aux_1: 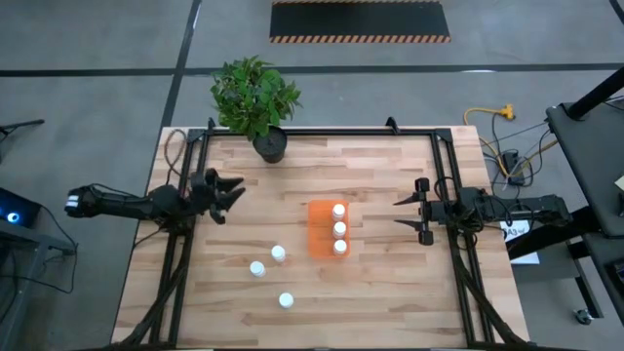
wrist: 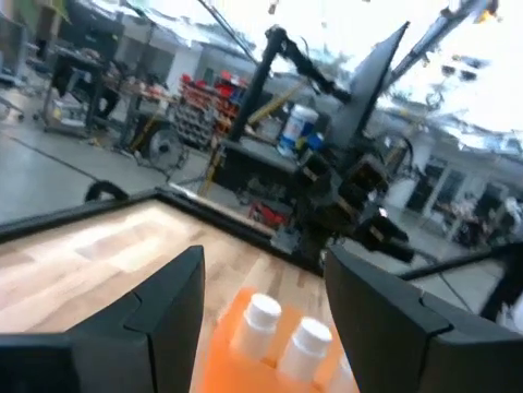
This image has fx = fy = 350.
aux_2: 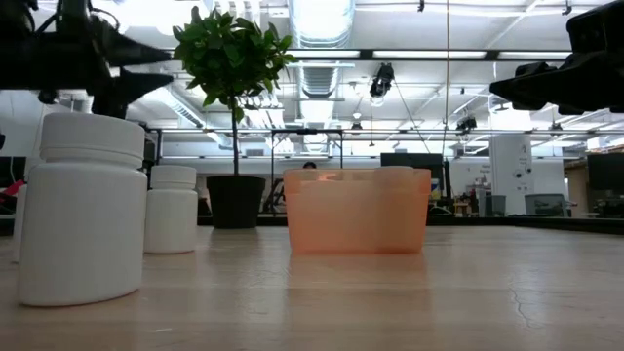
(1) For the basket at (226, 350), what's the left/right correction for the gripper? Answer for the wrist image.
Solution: 0.7 in left
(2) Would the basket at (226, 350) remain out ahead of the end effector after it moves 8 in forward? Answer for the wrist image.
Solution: no
